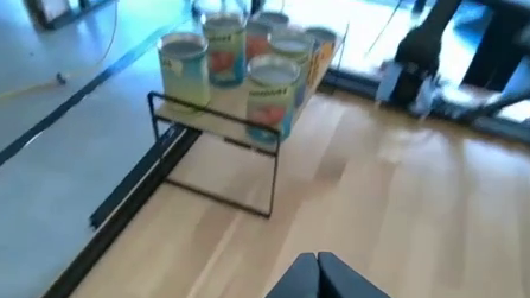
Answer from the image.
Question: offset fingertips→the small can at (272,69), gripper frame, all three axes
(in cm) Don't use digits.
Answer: two centimetres to the left, five centimetres up and forty-three centimetres forward

